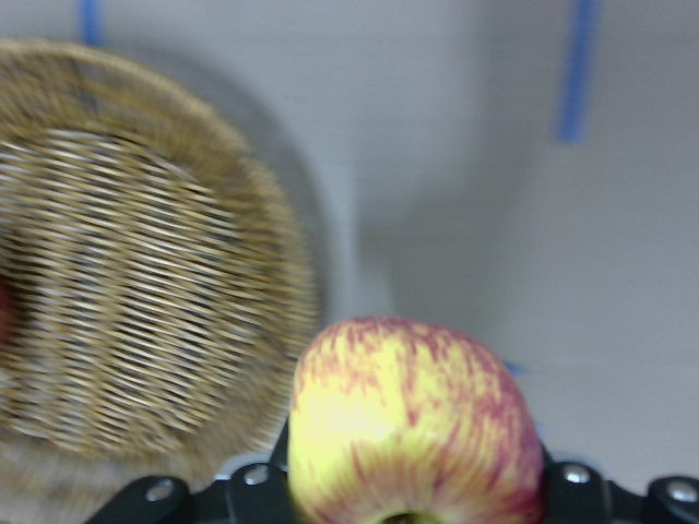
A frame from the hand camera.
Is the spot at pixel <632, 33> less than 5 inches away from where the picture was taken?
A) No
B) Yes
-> A
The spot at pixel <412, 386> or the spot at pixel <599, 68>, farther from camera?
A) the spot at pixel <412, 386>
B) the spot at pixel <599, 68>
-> B
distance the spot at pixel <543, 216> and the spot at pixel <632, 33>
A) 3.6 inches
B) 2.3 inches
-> A
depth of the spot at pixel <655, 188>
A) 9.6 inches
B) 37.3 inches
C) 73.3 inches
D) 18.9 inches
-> A
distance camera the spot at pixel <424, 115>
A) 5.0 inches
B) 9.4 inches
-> B
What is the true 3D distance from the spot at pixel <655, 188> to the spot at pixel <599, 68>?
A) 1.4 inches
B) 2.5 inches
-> B
